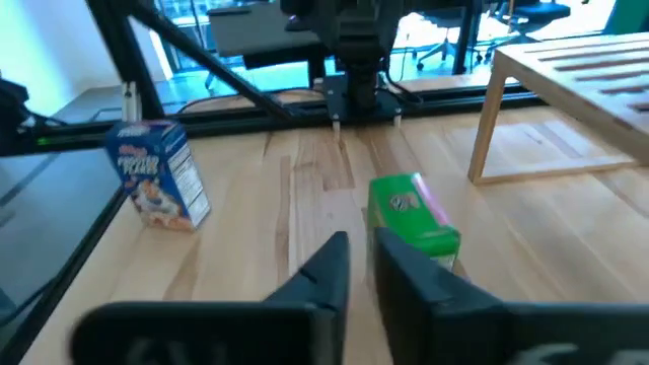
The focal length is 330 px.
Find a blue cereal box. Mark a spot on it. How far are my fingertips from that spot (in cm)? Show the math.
Where the fingertips would meet: at (361, 238), depth ≈ 10.9 cm
Blue cereal box: at (157, 183), depth ≈ 35.4 cm
Forward = object depth − fingertip depth = 35.4 − 10.9 = 24.5 cm
Right of the fingertips ≈ -19.7 cm
Down from the fingertips ≈ -1.8 cm
Distance = √(forward² + right² + down²) = √(24.5² + (-19.7)² + (-1.8)²) = 31.5 cm
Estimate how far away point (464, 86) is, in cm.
64.8
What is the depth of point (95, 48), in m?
2.91
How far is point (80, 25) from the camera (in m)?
2.80
